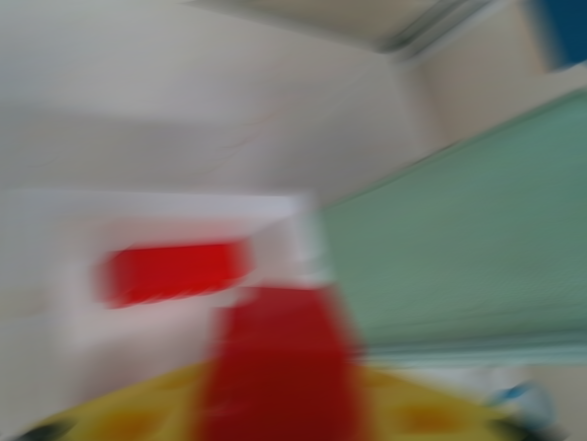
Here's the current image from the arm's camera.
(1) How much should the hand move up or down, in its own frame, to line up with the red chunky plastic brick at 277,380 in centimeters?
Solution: up 1.6 centimetres
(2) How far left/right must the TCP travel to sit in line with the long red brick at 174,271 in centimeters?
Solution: left 5.0 centimetres
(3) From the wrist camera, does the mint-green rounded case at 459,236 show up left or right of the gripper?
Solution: right
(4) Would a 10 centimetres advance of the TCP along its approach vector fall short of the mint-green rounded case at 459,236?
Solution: no
